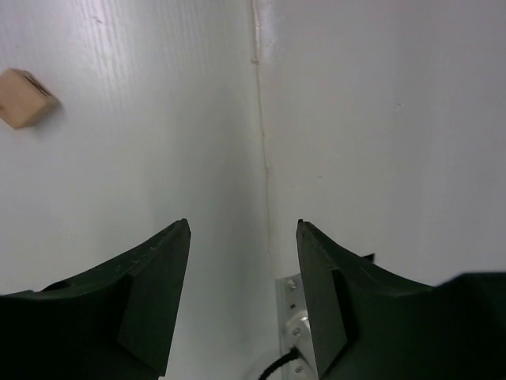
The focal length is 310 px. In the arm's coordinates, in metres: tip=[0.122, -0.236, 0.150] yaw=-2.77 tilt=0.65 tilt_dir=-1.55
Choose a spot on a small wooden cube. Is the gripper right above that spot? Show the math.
Small wooden cube: at (27, 100)
Spot straight below the gripper: (207, 169)
Error right in the picture ~ -0.124 m
Error up in the picture ~ 0.062 m
Picture right, in the arm's axes = (cos(yaw), sin(yaw)) = (cos(-2.77), sin(-2.77)) = (-0.932, -0.363)
Picture up, in the arm's axes = (-sin(yaw), cos(yaw)) = (0.363, -0.932)
Move = error right * picture right + error up * picture up = -0.124 * (-0.932, -0.363) + 0.062 * (0.363, -0.932) = (0.138, -0.013) m
New position = tip + move = (0.122, -0.236) + (0.138, -0.013) = (0.260, -0.249) m
Length of the move = sqrt(0.138**2 + (-0.013)**2) = 0.139 m
Lined up (within 0.02 m)? 0.139 >= 0.02, so no
